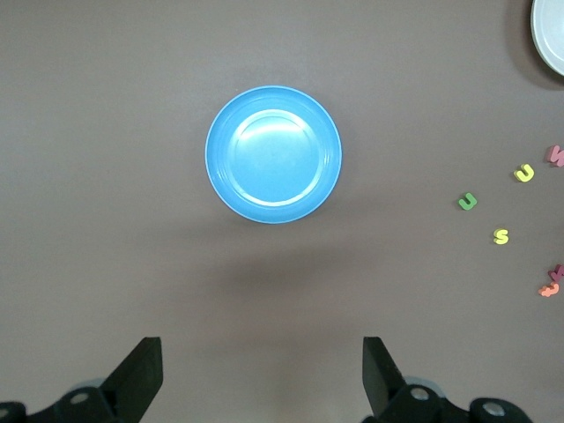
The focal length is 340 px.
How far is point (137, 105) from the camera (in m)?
0.495
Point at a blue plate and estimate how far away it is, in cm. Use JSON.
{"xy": [273, 154], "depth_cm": 51.0}
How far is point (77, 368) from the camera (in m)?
0.571
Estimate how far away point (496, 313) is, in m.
0.583
